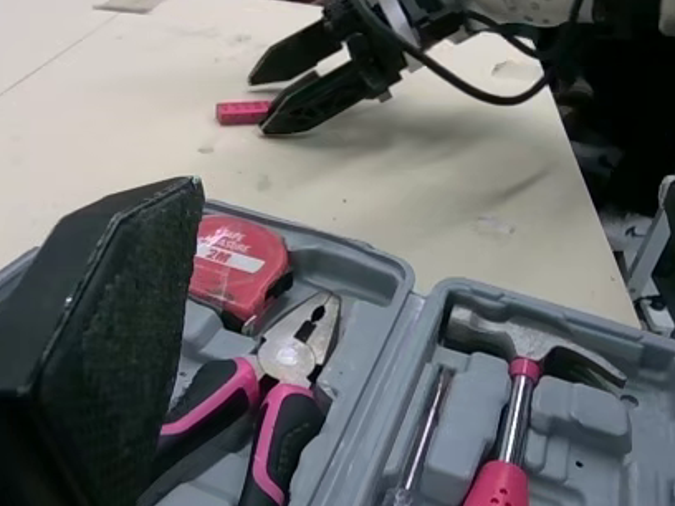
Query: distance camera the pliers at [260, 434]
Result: Approximately 20.9 cm.
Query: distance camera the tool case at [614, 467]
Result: Approximately 22.1 cm.
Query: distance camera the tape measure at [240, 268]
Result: Approximately 26.6 cm.
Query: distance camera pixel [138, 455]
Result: Approximately 7.8 cm.
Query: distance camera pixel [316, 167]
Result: Approximately 40.0 cm.
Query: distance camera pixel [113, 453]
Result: Approximately 7.1 cm.
